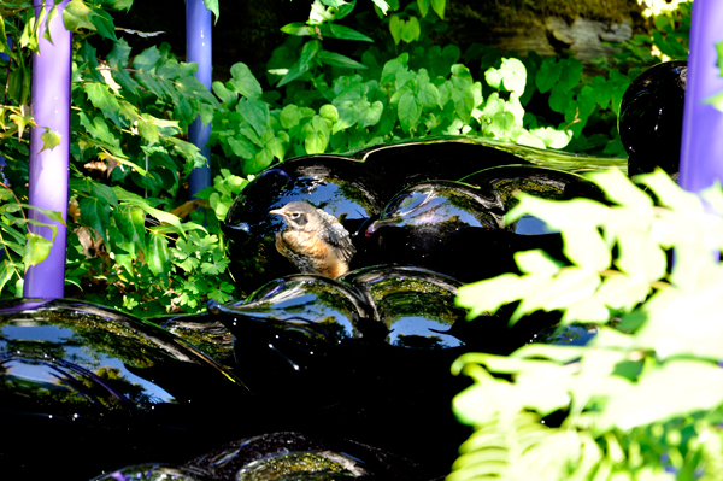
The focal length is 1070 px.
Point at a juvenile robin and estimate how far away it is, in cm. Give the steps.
Pixel: (313, 240)
Opposite edges: (276, 209), (347, 270)
Size in pixels = √((347 − 276)² + (270 − 209)²) = 94 px
Actual size ≈ 15.3 cm
Distance from the camera = focal length × actual size / size in pixels = 1070 × 15.3 / 94 = 174.2 cm
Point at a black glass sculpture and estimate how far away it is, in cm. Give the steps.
Pixel: (472, 221)
Opposite edges: (374, 242), (600, 192)
Size in pixels = √((600 − 374)² + (242 − 192)²) = 231 px
Actual size ≈ 34.0 cm
Distance from the camera = focal length × actual size / size in pixels = 1070 × 34.0 / 231 = 157.5 cm
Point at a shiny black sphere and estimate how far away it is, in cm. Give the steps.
Pixel: (654, 118)
Opposite edges: (645, 171), (664, 63)
Size in pixels = √((664 − 645)² + (171 − 63)²) = 110 px
Actual size ≈ 15.5 cm
Distance from the camera = focal length × actual size / size in pixels = 1070 × 15.5 / 110 = 150.8 cm
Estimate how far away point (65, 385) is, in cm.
120.7
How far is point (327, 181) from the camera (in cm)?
178.0
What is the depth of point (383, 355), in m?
1.325
